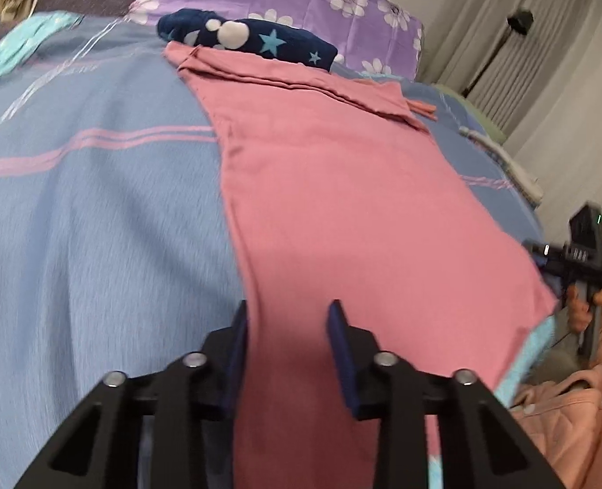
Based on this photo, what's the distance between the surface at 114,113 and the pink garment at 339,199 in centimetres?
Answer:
21.2
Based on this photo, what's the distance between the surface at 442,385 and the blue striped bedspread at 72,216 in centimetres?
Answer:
18.8
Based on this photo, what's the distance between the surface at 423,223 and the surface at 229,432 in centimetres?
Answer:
20.0
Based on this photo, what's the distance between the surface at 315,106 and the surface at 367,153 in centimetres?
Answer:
9.5
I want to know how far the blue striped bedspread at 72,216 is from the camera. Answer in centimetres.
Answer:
11.2
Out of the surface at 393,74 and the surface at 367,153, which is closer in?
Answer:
surface at 367,153
